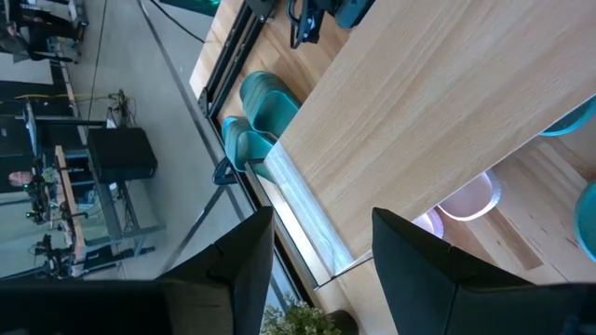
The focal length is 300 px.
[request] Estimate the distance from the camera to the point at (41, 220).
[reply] The image puts the point at (41, 220) at a depth of 10.5 feet.
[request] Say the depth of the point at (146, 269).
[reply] From where the picture was taken, the point at (146, 269) is about 12.7 feet away.
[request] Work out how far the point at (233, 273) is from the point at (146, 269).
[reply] The point at (233, 273) and the point at (146, 269) are 14.7 feet apart.
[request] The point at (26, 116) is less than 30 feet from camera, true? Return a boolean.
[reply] true
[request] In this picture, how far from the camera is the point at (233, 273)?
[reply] From the viewpoint of this photo, the point at (233, 273) is 0.2 feet away.
